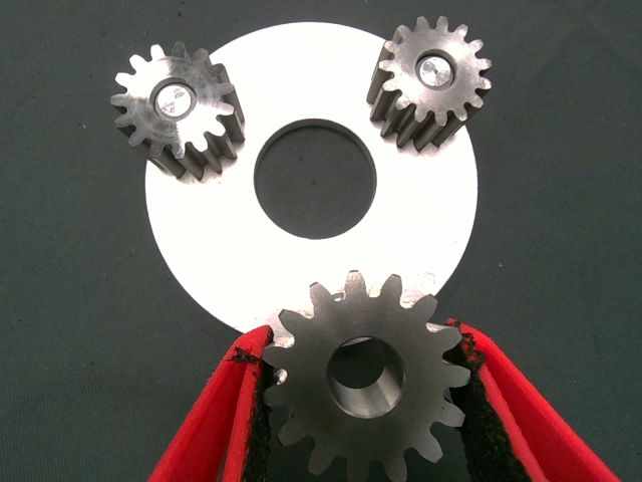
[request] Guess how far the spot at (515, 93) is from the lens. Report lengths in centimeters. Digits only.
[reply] 17.3
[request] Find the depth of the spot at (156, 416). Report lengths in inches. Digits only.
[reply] 5.9
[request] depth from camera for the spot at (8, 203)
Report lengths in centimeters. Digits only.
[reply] 15.3
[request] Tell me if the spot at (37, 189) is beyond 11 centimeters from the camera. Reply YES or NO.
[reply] YES
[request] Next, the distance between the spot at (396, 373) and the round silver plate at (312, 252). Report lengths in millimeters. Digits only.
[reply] 78
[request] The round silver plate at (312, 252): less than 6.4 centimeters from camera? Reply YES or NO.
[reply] NO
